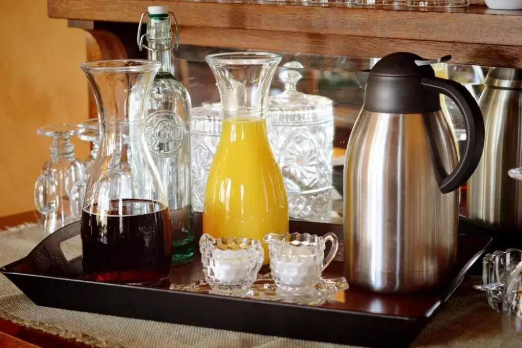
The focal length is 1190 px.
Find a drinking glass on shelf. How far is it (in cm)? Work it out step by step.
Location: (57, 177)
Opposite edges: (52, 232), (63, 124)
Size in pixels = √((63 - 52)² + (232 - 124)²) = 109 px
Physical size ≈ 16.2 cm
Depth = focal length × physical size / size in pixels = 1190 × 16.2 / 109 = 176.9 cm
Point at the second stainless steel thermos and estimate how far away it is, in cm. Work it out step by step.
Location: (405, 177)
Opposite edges: (394, 292), (419, 56)
Size in pixels = √((419 - 394)² + (292 - 56)²) = 237 px
Physical size ≈ 26.5 cm
Depth = focal length × physical size / size in pixels = 1190 × 26.5 / 237 = 133.1 cm
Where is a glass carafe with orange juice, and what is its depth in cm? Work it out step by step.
Location: (243, 154)
Opposite edges: (243, 52), (264, 263)
Size in pixels = √((264 - 243)² + (263 - 52)²) = 212 px
Physical size ≈ 25.6 cm
Depth = focal length × physical size / size in pixels = 1190 × 25.6 / 212 = 143.7 cm
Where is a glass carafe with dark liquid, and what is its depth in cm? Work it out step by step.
Location: (125, 182)
Opposite edges: (118, 61), (128, 282)
Size in pixels = √((128 - 118)² + (282 - 61)²) = 221 px
Physical size ≈ 25.8 cm
Depth = focal length × physical size / size in pixels = 1190 × 25.8 / 221 = 138.9 cm
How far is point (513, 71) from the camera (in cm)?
155.7
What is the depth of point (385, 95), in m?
1.31
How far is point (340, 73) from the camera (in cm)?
188.7
